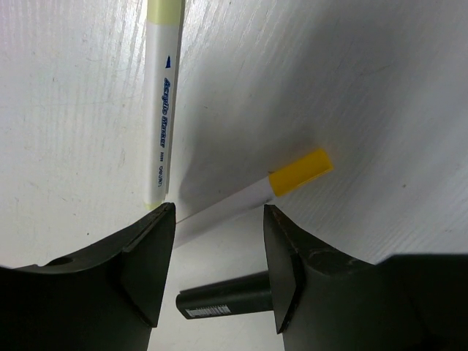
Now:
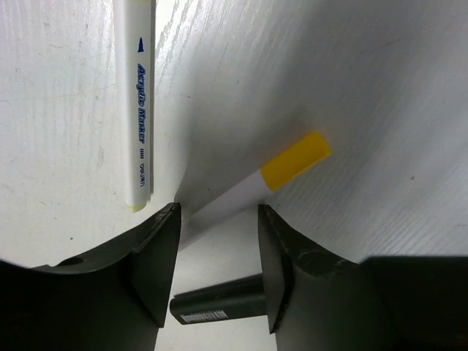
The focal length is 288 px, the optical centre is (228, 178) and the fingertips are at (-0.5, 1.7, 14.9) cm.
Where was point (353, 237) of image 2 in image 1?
[350, 239]
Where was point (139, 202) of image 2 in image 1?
[155, 201]
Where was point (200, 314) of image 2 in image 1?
[205, 309]
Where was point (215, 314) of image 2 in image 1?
[219, 309]
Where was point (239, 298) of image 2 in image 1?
[243, 294]
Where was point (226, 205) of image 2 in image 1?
[232, 206]
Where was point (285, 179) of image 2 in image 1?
[290, 185]
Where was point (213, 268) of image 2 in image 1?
[218, 265]
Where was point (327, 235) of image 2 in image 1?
[326, 236]
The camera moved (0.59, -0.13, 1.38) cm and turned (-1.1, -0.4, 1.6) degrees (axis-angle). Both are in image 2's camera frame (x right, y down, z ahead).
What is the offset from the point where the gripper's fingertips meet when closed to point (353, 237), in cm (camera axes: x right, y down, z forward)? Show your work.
Same point in image 1: (350, 239)
Lens distortion: small
With the camera's turn undone = (350, 239) rotated by (1.1, 0.4, -1.6) degrees = (353, 230)
Parallax in y = 230 − 237 = -7 px, too small to triangulate
Depth by eye ≈ 15.5 cm
Right of the camera = (x − centre x) × depth ÷ focal length = (353 − 228) × 15.5 ÷ 288 = 6.7 cm
Down from the camera = (y − centre y) × depth ÷ focal length = (237 − 178) × 15.5 ÷ 288 = 3.2 cm
Offset = (right, down, depth) − fingertips = (6.7, 3.2, 15.5) − (-0.5, 1.7, 14.9) = (7.2, 1.5, 0.6) cm
Is that point where the fingertips would close? no
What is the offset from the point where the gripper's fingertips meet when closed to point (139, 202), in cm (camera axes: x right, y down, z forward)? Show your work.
Same point in image 1: (155, 201)
Lens distortion: small
With the camera's turn undone = (155, 201) rotated by (1.1, 0.4, -1.6) degrees = (158, 197)
Parallax in x = 158 − 139 = 19 px
Pixels from centre = 158 − 228 = -70 px
Depth = (focal length × move right − pixels from centre × move ahead) ÷ parallax = (288 × 0.59 − (-70) × 1.38) ÷ 19 = (169.92 − (-96.6)) ÷ 19 = 266.52 ÷ 19 = 14.0 cm
Right of the camera = (x − centre x) × depth ÷ focal length = (139 − 228) × 14.0 ÷ 288 = -4.3 cm
Down from the camera = (y − centre y) × depth ÷ focal length = (202 − 178) × 14.0 ÷ 288 = 1.2 cm
Offset = (right, down, depth) − fingertips = (-4.3, 1.2, 14.0) − (-0.5, 1.7, 14.9) = (-3.8, -0.5, -0.9) cm
Is that point where the fingertips would close? maybe
